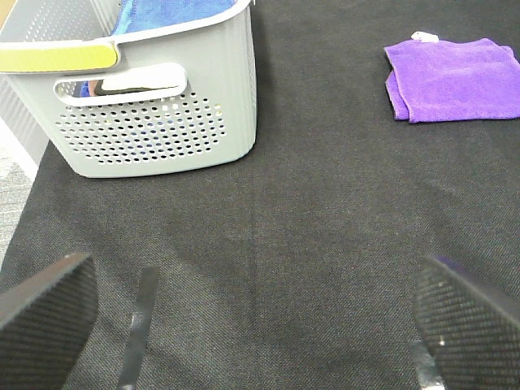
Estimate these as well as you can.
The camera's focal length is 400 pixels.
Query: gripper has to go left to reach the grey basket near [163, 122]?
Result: yes
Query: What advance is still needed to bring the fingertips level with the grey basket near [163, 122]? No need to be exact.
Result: 31 cm
